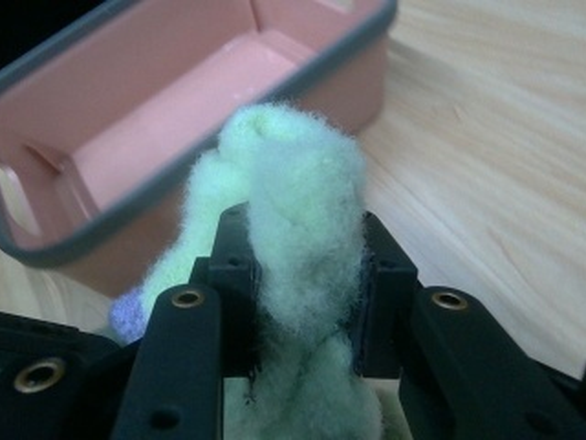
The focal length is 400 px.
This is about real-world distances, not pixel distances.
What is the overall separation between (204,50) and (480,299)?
0.308 metres

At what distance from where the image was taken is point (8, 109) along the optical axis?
28.7 centimetres

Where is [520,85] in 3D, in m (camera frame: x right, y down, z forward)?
(0.157, -0.093, 0.290)

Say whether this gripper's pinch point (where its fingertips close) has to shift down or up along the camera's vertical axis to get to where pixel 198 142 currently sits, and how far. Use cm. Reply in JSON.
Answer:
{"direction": "up", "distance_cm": 4.5}

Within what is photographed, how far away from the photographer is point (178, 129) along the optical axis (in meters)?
0.333

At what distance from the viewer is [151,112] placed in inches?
13.85

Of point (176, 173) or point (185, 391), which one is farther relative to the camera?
point (176, 173)

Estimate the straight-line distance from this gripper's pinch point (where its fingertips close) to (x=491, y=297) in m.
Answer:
0.153

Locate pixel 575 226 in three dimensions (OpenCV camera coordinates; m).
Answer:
(0.153, 0.004, 0.231)

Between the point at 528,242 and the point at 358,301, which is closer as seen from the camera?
the point at 358,301

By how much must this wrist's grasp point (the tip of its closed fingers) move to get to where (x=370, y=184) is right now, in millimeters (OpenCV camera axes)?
(53, -30, 158)

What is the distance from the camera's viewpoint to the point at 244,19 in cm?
37.0

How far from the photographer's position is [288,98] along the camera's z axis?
0.212 metres

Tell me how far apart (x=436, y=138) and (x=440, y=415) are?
0.245 metres

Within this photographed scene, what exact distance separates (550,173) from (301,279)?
234 mm

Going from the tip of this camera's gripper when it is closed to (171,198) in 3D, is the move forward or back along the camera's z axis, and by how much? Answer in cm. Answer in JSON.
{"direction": "forward", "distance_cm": 9.4}

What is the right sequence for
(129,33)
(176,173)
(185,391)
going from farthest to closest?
(129,33)
(176,173)
(185,391)

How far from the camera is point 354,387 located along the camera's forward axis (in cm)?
7.7

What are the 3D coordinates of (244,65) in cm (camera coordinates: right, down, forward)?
(-4.5, -14.1, 35.9)

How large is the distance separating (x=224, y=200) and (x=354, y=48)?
167mm

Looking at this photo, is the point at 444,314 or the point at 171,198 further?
the point at 171,198

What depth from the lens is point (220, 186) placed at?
3.53 inches

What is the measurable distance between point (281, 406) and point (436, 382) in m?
0.030

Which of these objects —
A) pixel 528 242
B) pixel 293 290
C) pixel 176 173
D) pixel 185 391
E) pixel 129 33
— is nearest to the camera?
pixel 185 391

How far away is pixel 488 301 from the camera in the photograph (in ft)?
0.715

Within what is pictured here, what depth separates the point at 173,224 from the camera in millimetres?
223

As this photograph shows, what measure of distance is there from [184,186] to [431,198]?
0.151 meters
